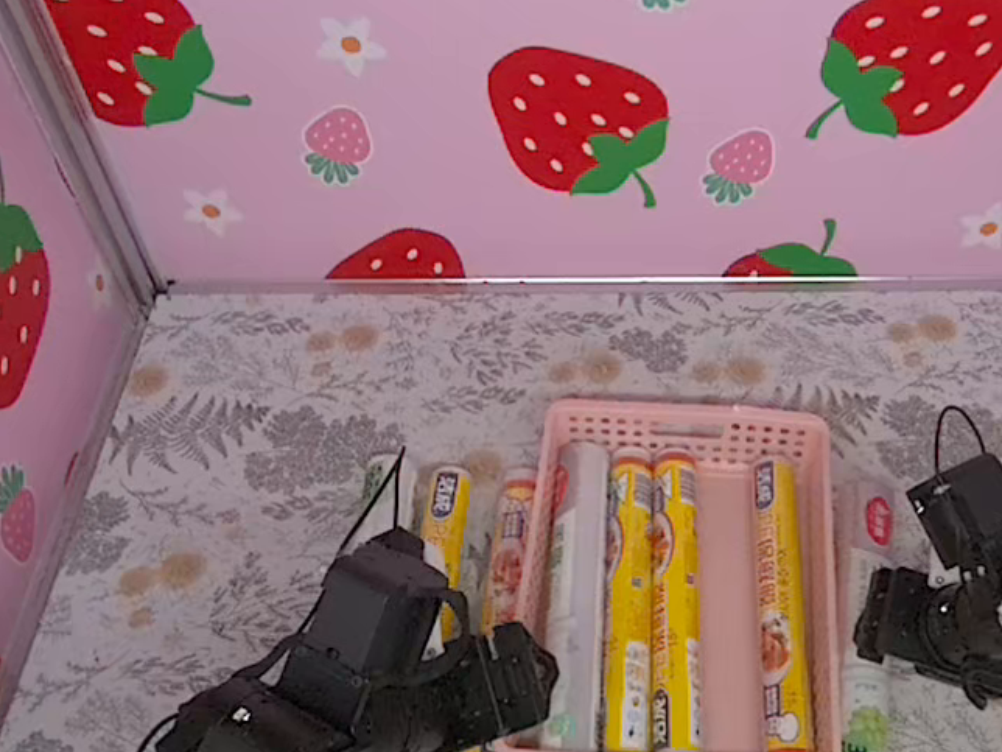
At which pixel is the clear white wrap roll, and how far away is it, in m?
(582, 478), 1.035 m
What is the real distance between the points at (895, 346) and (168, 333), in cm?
76.4
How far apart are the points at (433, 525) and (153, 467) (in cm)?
29.8
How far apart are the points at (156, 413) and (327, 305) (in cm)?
20.9
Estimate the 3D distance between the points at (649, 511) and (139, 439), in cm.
50.8
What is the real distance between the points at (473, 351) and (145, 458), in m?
0.34
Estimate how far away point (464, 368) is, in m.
1.17
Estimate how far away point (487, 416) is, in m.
1.12
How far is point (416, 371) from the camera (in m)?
1.17
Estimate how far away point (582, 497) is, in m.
1.02
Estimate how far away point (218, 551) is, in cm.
103.4
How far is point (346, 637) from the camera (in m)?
0.60
